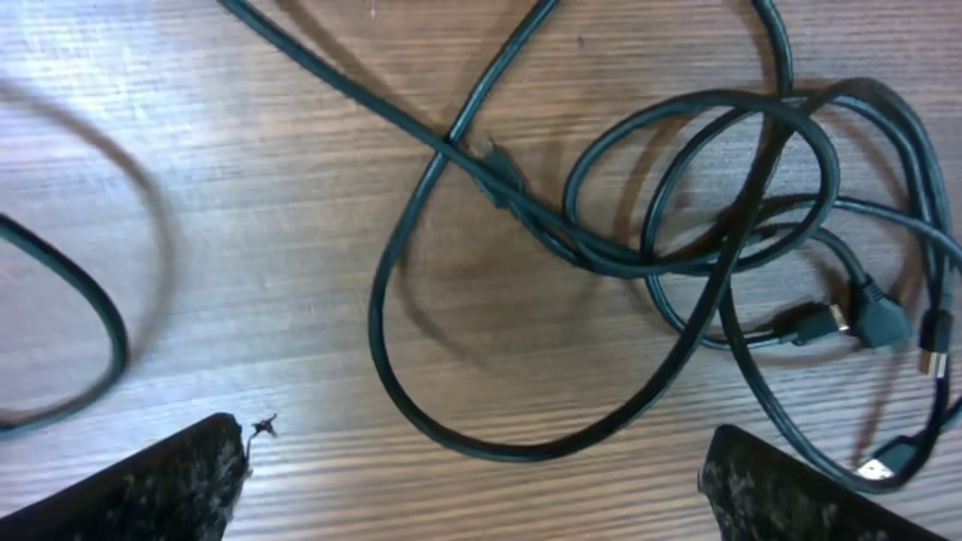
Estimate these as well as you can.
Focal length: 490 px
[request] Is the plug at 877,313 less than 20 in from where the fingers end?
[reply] yep
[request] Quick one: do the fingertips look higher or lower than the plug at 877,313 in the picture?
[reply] lower
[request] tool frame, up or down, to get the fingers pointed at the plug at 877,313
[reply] down
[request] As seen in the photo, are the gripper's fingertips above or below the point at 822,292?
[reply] below
